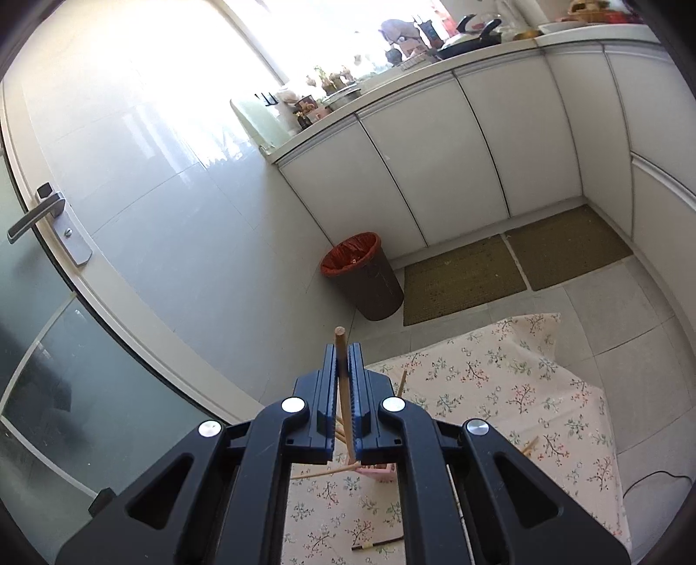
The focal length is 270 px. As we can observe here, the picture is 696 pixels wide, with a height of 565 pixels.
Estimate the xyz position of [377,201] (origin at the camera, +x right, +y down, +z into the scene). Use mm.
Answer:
(140, -355, 1056)

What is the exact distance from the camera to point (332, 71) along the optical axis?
3.839ft

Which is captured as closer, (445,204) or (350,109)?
(350,109)

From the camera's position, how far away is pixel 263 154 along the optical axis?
97.9 centimetres

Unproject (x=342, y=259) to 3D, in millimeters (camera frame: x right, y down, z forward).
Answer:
(-6, -119, 1147)

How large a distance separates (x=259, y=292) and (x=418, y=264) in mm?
772

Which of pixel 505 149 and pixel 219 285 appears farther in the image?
pixel 505 149

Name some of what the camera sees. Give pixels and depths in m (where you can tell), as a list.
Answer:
- glass door (39, 226)
- holder (379, 470): 0.313 m

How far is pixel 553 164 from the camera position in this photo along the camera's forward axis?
2.445 ft

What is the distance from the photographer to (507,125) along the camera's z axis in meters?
0.72

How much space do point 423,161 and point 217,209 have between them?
745mm

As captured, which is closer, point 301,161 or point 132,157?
point 132,157

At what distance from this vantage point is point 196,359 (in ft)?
1.43

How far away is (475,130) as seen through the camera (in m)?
0.77

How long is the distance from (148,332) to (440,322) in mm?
886

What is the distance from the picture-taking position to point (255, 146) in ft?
3.10

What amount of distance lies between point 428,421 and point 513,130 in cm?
108.7

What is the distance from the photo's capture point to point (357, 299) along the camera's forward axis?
1.07m
